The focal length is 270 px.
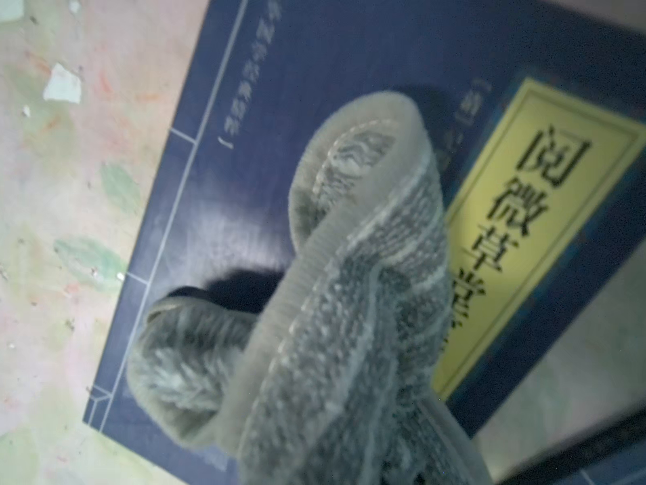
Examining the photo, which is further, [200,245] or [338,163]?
[200,245]

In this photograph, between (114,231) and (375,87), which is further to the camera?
(114,231)

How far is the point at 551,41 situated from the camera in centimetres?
7.5

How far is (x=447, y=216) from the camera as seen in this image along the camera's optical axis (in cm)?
8.5

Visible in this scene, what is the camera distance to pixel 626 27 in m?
0.073

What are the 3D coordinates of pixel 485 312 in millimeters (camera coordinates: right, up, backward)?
(54, -22, -92)

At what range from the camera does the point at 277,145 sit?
0.087 meters

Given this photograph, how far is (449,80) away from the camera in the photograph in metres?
0.078

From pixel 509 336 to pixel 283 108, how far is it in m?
0.102

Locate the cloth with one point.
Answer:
[345,273]

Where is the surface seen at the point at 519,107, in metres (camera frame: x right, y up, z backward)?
(0.054, 0.035, -0.078)

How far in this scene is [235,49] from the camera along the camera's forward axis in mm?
85

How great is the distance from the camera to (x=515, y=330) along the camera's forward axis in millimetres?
93

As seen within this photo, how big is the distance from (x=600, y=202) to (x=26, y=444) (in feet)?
0.820

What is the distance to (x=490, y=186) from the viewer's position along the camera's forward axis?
8.2cm

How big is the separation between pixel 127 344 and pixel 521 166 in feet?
0.502
